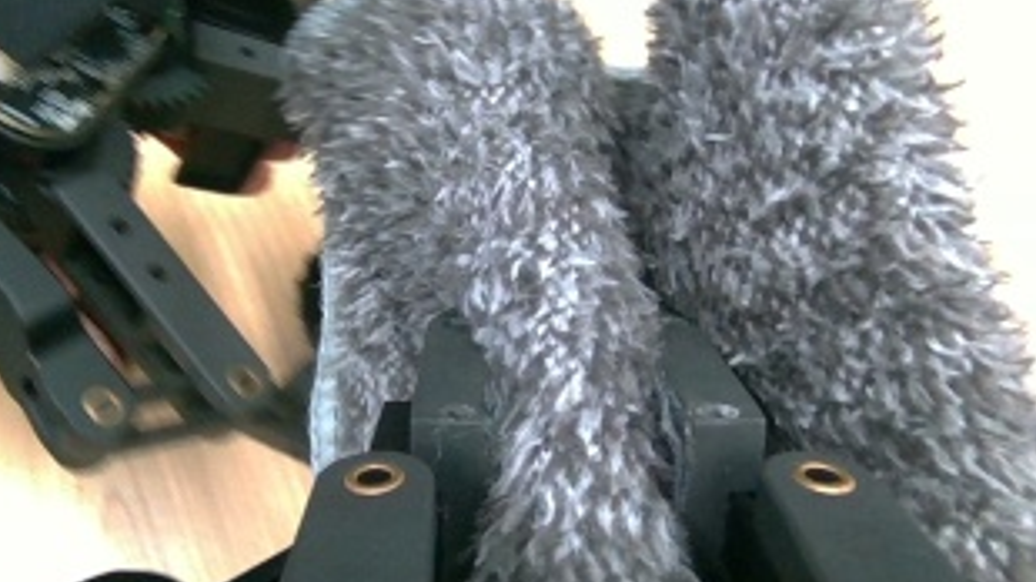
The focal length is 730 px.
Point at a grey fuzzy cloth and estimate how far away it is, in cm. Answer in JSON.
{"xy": [766, 155], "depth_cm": 8.9}
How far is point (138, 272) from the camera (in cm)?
12.0
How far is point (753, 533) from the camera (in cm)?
7.1
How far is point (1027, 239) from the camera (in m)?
0.24
